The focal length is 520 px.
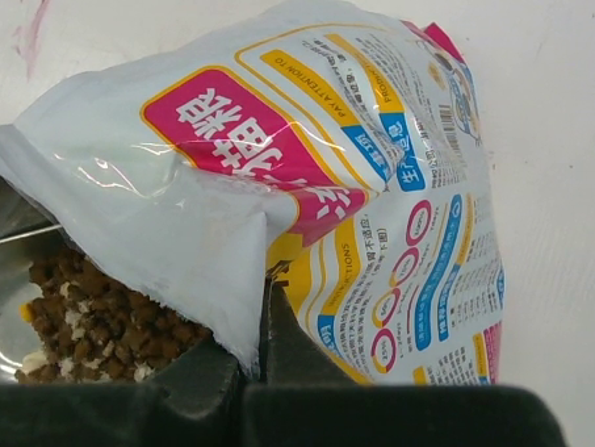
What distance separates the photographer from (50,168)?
0.141 m

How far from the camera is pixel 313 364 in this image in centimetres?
8.8

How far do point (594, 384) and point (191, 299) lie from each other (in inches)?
16.13

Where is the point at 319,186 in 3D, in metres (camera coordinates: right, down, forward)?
(0.007, -0.012, 0.162)

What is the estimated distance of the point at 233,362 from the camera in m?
0.090

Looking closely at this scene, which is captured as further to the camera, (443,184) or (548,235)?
(548,235)

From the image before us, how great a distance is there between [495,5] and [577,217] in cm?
17.9

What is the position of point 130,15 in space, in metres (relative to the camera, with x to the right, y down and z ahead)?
(-0.130, -0.162, 0.397)

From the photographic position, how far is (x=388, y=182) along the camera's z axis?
192 mm

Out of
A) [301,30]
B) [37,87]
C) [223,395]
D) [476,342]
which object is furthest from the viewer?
[37,87]

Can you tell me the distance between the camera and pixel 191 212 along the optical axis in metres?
0.134

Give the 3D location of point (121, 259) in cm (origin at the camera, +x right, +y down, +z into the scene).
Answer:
(-4.3, 0.9, 12.6)

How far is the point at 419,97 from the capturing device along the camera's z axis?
0.228 m

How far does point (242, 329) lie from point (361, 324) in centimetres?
9.4

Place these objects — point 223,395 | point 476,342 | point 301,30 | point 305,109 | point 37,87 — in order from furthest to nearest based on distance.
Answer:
point 37,87 → point 476,342 → point 301,30 → point 305,109 → point 223,395

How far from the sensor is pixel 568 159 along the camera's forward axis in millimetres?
412

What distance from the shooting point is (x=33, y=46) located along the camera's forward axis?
39.3 cm

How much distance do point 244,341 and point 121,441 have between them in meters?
0.067

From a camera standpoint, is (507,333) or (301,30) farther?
(507,333)

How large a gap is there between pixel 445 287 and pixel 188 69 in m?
0.148

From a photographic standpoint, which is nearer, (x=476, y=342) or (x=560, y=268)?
(x=476, y=342)

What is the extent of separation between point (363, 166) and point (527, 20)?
31.7cm

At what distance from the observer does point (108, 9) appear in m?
0.396
